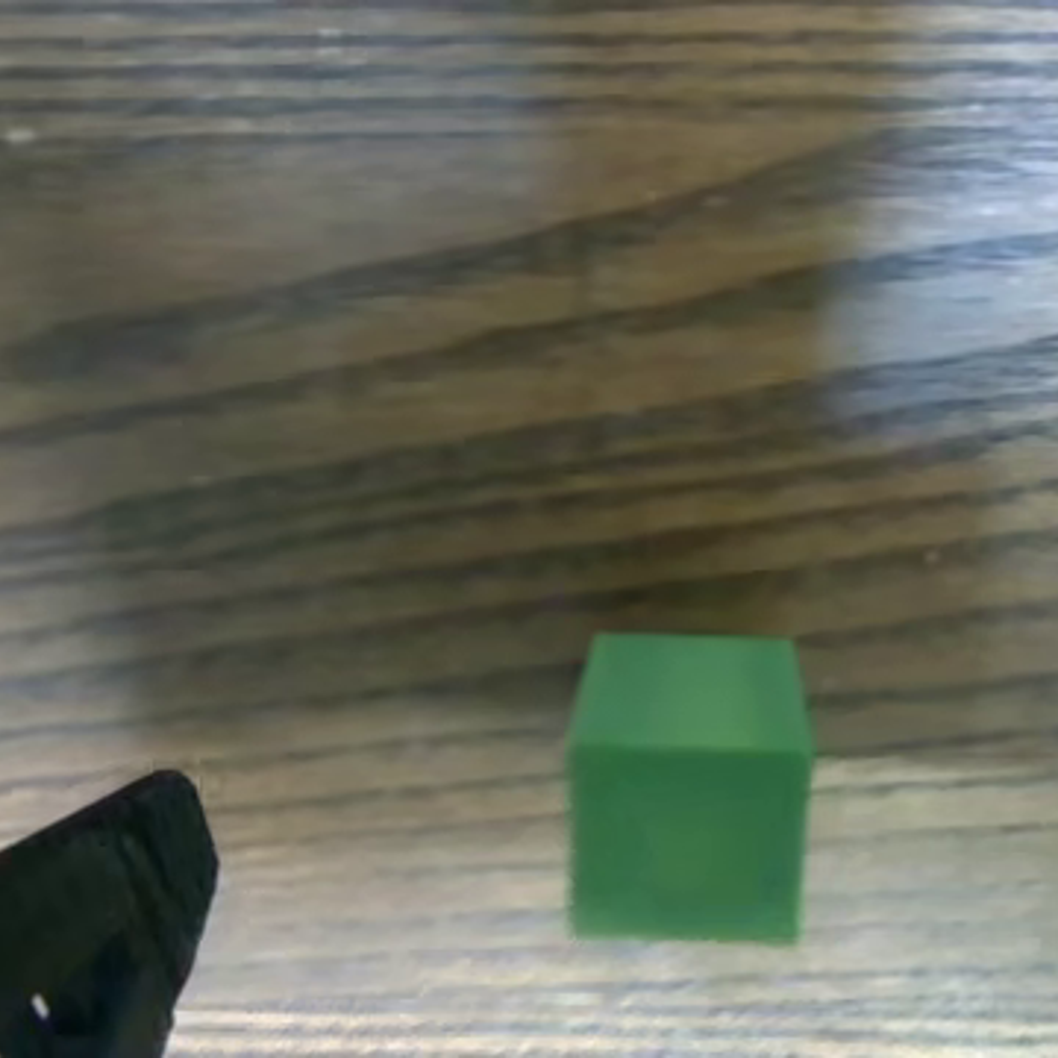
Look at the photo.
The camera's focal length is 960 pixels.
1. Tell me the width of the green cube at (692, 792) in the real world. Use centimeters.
2.5 centimeters
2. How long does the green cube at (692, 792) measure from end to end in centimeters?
3.5 centimeters
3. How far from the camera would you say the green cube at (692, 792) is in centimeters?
9.8 centimeters
